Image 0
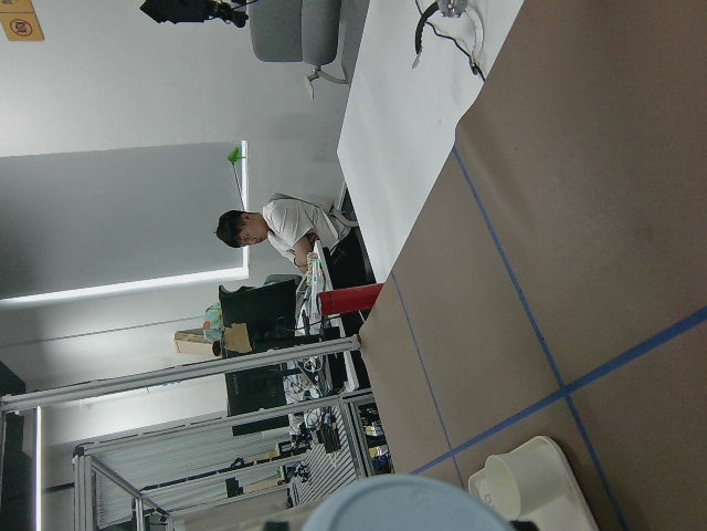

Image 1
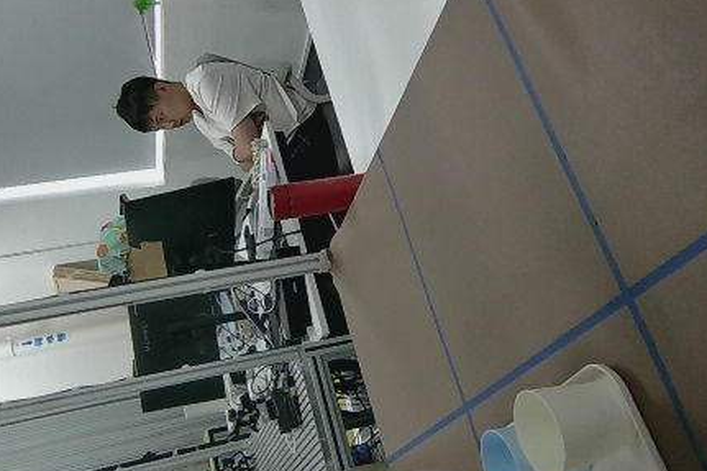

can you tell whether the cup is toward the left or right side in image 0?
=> right
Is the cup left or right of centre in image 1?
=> right
